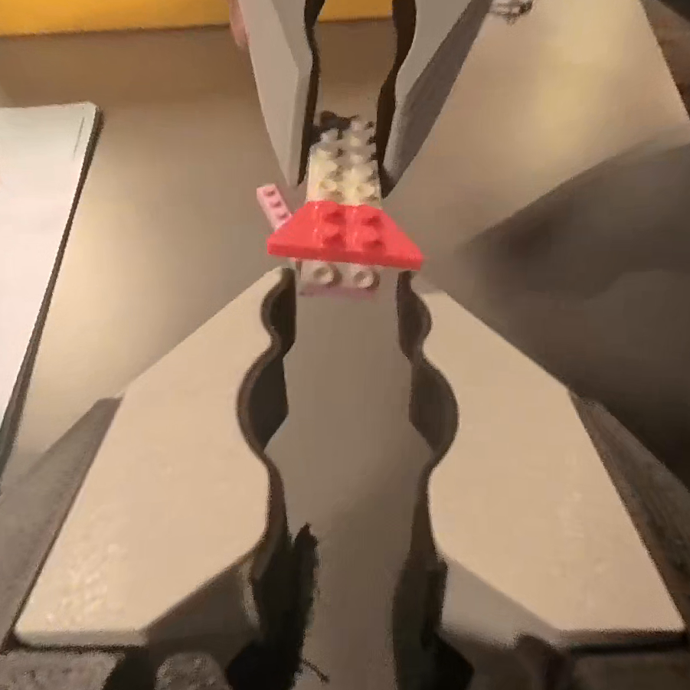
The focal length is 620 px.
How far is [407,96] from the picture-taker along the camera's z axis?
0.140 meters

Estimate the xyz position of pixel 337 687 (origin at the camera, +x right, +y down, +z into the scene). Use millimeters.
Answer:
(-2, 83, 150)

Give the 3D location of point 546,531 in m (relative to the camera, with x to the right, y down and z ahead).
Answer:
(0.024, 0.022, 0.074)

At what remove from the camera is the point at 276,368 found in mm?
103

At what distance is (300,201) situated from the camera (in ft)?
0.865

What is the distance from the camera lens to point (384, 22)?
1.229ft

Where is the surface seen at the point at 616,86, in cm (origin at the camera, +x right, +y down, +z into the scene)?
(14.9, -14.1, 33.3)

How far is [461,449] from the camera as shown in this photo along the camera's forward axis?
3.38 inches

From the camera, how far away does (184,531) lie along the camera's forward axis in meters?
0.074

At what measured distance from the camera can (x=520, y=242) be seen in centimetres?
25.3

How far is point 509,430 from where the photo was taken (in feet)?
0.292

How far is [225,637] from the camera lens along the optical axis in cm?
7.0
